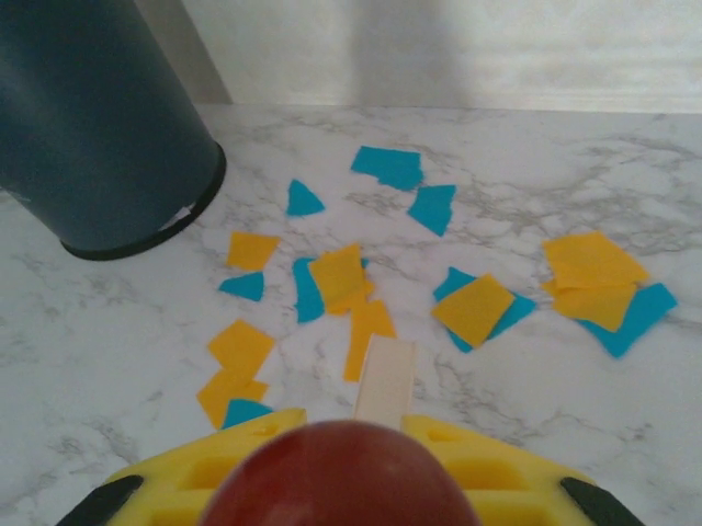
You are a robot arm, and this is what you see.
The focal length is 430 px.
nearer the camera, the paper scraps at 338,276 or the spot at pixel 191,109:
paper scraps at 338,276
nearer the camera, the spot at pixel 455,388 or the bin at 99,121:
spot at pixel 455,388
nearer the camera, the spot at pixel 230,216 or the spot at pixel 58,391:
spot at pixel 58,391
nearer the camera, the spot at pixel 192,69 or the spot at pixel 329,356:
spot at pixel 329,356
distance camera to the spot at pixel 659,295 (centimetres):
33
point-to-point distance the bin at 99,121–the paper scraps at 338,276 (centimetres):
26
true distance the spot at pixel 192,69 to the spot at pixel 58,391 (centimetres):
46
